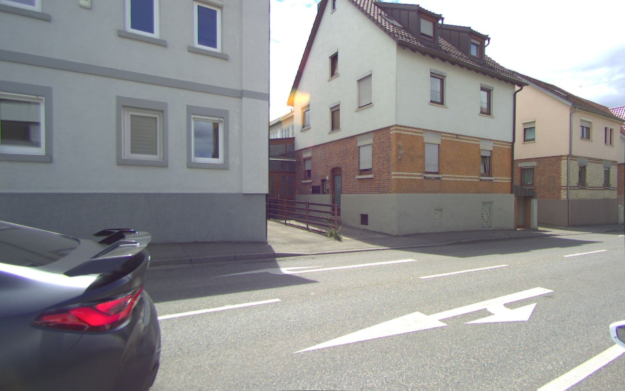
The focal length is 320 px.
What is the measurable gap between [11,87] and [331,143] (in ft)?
40.7

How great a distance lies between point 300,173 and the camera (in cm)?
1972

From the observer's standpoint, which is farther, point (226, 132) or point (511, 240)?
point (511, 240)

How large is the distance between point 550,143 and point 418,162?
13.8m

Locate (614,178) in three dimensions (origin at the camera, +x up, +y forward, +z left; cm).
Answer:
(165, 2881, -2697)

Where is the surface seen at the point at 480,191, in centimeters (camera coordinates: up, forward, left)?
(29, 1597, -827)

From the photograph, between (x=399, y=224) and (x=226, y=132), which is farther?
(x=399, y=224)

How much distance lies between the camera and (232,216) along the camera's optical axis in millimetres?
9488

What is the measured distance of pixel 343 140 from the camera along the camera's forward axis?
15.9m

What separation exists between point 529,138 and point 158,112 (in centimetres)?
2388

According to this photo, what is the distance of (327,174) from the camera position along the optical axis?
17.2 metres

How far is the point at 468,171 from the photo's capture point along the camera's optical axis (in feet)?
51.2

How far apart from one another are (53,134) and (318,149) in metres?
12.3

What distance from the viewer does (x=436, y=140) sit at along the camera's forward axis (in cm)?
1432

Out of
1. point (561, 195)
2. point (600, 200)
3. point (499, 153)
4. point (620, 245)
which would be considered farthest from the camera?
point (600, 200)

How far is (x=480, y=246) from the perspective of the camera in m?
10.7

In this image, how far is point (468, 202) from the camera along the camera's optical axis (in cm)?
1542

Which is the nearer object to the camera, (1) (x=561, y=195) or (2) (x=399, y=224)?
(2) (x=399, y=224)

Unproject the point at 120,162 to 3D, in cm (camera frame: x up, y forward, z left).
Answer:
(84, 799, 485)

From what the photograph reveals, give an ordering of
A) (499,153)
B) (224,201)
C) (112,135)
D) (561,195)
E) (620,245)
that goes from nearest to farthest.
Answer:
(112,135)
(224,201)
(620,245)
(499,153)
(561,195)

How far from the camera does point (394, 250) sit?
9.56m

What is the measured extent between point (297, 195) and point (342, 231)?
7.23 metres

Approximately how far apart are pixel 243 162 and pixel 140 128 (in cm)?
522
